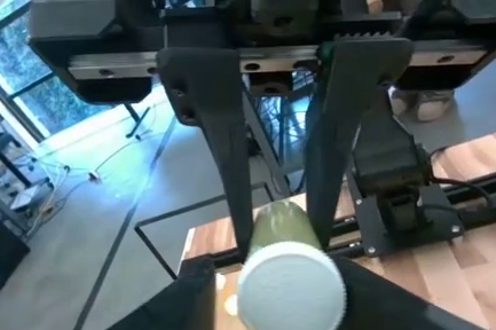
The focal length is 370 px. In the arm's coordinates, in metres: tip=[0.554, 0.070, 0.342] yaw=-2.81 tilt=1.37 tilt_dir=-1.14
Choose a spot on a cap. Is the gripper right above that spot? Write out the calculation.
Cap: pixel (290, 295)
Going straight down, the gripper lands at: (270, 274)
Error right in the picture ≈ 0.008 m
Error up in the picture ≈ -0.021 m
Picture right, in the arm's axes = (cos(yaw), sin(yaw)) = (cos(-2.81), sin(-2.81)) = (-0.946, -0.326)
Picture up, in the arm's axes = (-sin(yaw), cos(yaw)) = (0.326, -0.946)
Move = error right × picture right + error up × picture up = 0.008 × (-0.946, -0.326) + (-0.021) × (0.326, -0.946) = (-0.014, 0.017) m
Goal = tip + move = (0.554, 0.070) + (-0.014, 0.017) = (0.540, 0.087) m
Distance to move = √((-0.014)² + 0.017²) = 0.022 m
Lined up (within 0.02 m)? 0.022 ≥ 0.02, so no
